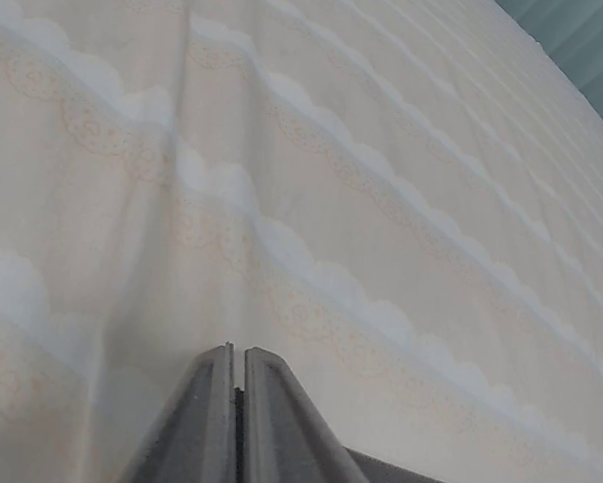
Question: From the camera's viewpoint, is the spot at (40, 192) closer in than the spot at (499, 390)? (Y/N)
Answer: Y

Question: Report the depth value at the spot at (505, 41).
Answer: 59.7 centimeters

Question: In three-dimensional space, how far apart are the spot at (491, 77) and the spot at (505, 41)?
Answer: 28.9 centimeters

